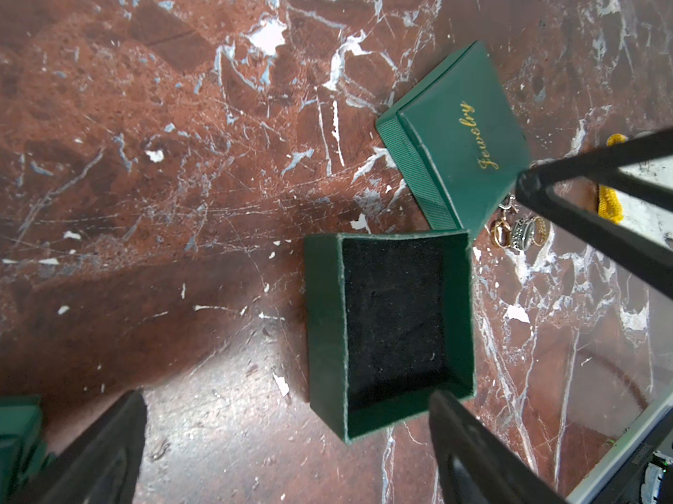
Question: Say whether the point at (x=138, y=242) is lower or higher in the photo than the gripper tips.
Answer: higher

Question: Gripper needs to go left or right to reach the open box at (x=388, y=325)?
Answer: right

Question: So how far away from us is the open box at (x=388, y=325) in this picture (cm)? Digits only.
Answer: 16.4

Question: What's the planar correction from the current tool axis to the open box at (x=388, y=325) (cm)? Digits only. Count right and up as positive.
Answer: 5.1, -2.8

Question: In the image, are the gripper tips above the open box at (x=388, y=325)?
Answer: no

